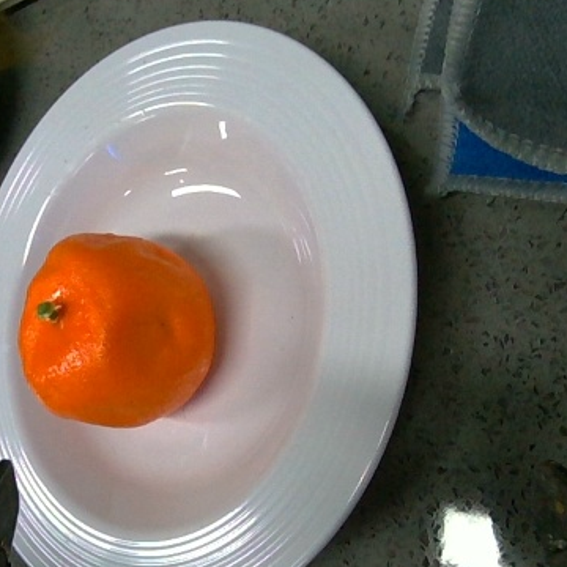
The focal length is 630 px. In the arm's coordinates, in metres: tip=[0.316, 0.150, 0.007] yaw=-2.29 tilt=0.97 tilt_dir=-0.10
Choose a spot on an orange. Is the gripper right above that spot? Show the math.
Orange: at (117, 337)
Going straight down, the gripper lands at: (476, 476)
Error right in the image ≈ -0.090 m
Error up in the image ≈ 0.042 m
Image right, in the arm's axes = (cos(yaw), sin(yaw)) = (cos(-2.29), sin(-2.29)) = (-0.659, -0.752)
Image up, in the arm's axes = (-sin(yaw), cos(yaw)) = (0.752, -0.659)
Move = error right × image right + error up × image up = -0.090 × (-0.659, -0.752) + 0.042 × (0.752, -0.659) = (0.091, 0.040) m
Goal = tip + move = (0.316, 0.150) + (0.091, 0.040) = (0.407, 0.190) m
Distance to move = √(0.091² + 0.040²) = 0.099 m
Lined up (within 0.02 m)? 0.099 ≥ 0.02, so no
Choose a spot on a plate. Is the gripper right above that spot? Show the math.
Plate: at (211, 140)
Going straight down, the gripper lands at: (476, 476)
Error right in the image ≈ -0.080 m
Error up in the image ≈ 0.123 m
Image right, in the arm's axes = (cos(yaw), sin(yaw)) = (cos(-2.29), sin(-2.29)) = (-0.659, -0.752)
Image up, in the arm's axes = (-sin(yaw), cos(yaw)) = (0.752, -0.659)
Move = error right × image right + error up × image up = -0.080 × (-0.659, -0.752) + 0.123 × (0.752, -0.659) = (0.145, -0.021) m
Goal = tip + move = (0.316, 0.150) + (0.145, -0.021) = (0.461, 0.129) m
Distance to move = √(0.145² + (-0.021)²) = 0.147 m
Lined up (within 0.02 m)? 0.147 ≥ 0.02, so no
